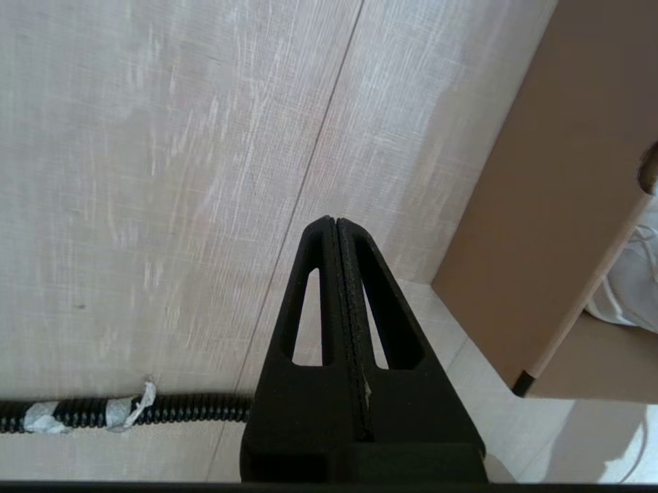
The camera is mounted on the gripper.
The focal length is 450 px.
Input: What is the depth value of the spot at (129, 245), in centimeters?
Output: The depth is 28.7 centimeters.
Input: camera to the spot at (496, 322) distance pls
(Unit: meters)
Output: Roughly 0.309 meters.
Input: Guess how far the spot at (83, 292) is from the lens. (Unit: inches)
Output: Its depth is about 11.5 inches.
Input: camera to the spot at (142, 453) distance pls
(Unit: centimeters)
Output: Roughly 37.9 centimeters.
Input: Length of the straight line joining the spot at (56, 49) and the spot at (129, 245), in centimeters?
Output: The distance is about 12.2 centimeters.
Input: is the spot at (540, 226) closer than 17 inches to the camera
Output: yes
